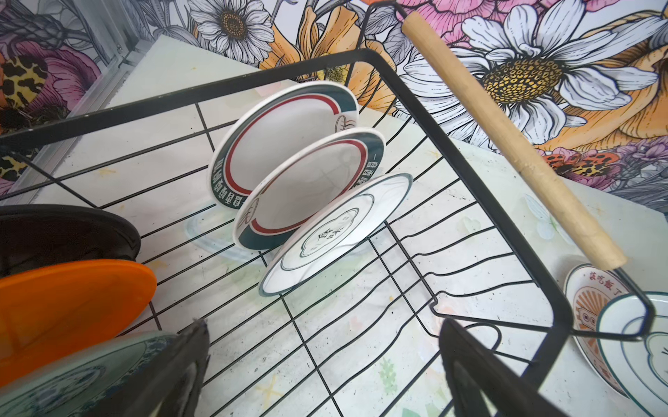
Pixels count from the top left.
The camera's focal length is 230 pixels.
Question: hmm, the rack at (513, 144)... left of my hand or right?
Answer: Right

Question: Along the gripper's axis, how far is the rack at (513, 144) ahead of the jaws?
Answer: 0.123m

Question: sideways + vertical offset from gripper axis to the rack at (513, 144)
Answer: Right: 0.153m / up: 0.041m

